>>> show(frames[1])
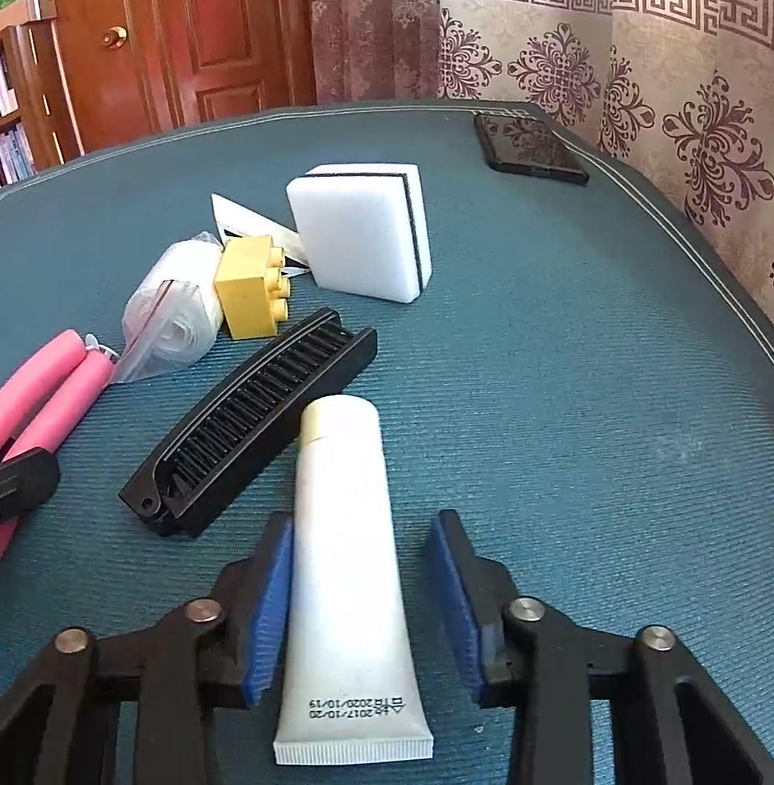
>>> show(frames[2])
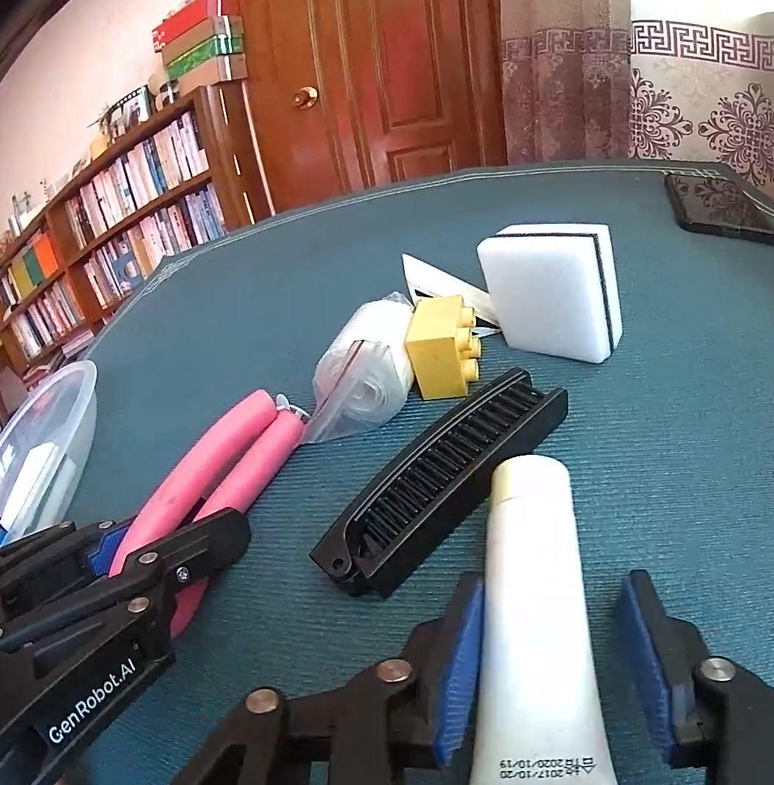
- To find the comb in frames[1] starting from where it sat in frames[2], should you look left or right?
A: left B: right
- A
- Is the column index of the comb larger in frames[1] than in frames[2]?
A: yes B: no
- B
